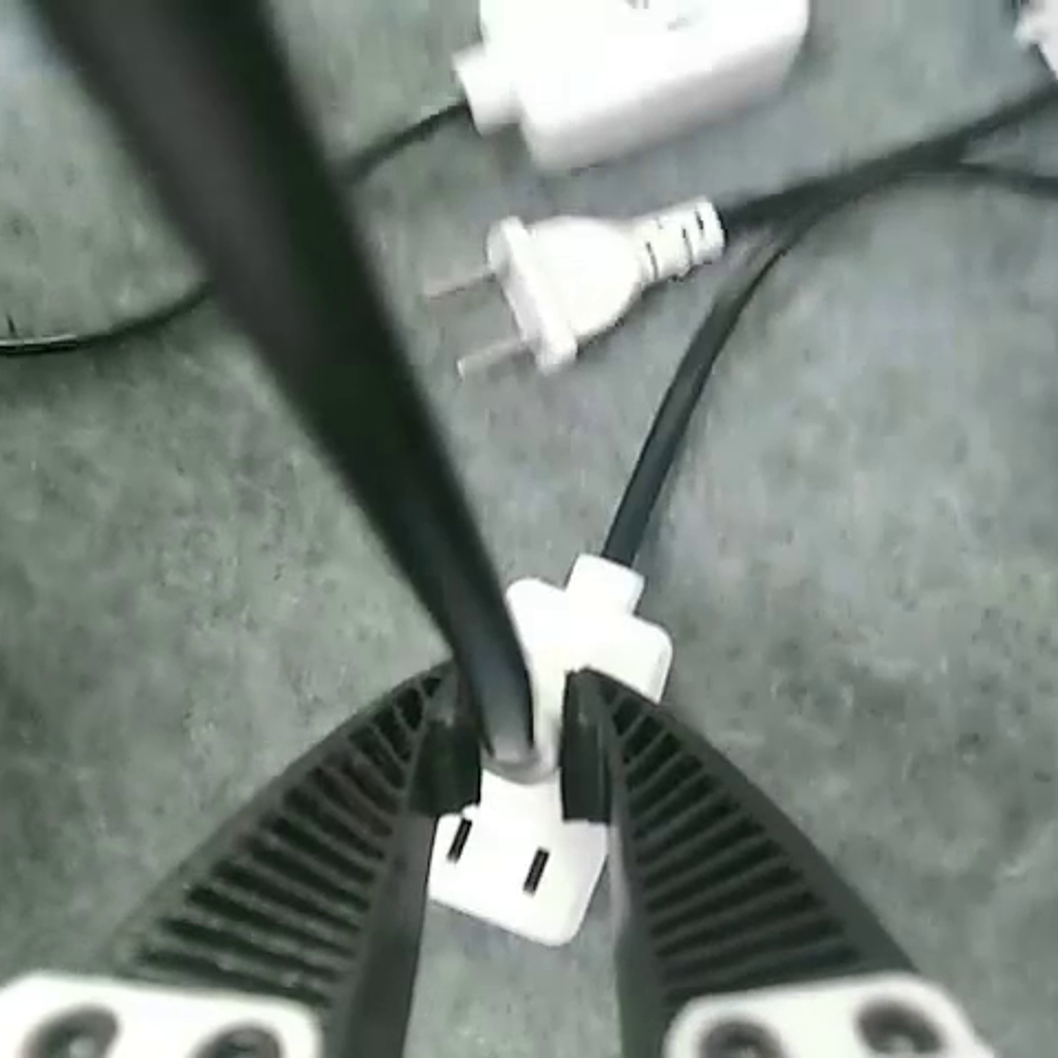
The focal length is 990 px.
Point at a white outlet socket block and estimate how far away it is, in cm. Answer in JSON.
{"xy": [519, 869], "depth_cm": 14.9}
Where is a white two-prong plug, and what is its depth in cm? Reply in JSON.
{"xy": [567, 274], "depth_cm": 15.6}
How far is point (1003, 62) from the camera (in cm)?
17.5
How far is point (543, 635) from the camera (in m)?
0.151
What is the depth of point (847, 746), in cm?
16.1
